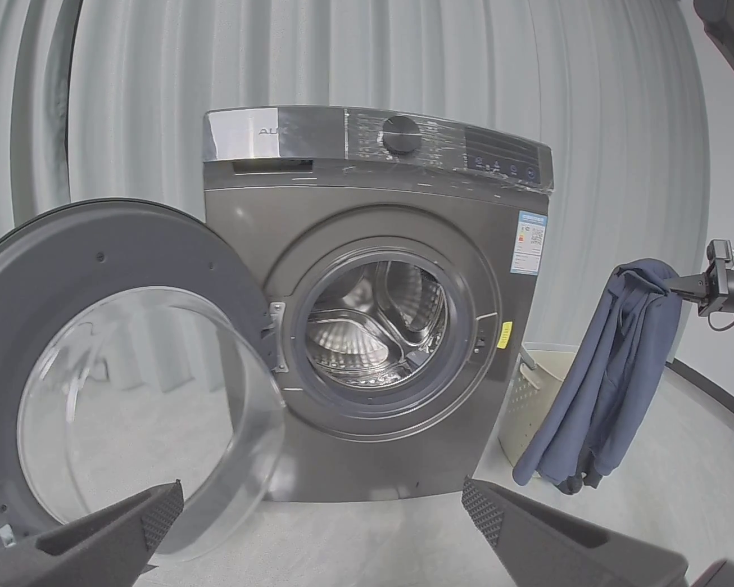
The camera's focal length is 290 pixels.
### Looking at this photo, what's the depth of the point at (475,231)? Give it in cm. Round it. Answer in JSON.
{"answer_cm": 49}

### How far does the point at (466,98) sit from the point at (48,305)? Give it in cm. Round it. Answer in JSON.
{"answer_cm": 124}

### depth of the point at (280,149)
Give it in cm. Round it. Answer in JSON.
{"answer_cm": 40}

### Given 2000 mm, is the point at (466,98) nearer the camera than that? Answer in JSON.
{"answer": true}

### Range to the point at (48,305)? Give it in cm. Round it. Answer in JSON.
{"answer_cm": 14}

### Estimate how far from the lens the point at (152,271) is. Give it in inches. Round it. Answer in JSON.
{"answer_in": 9}

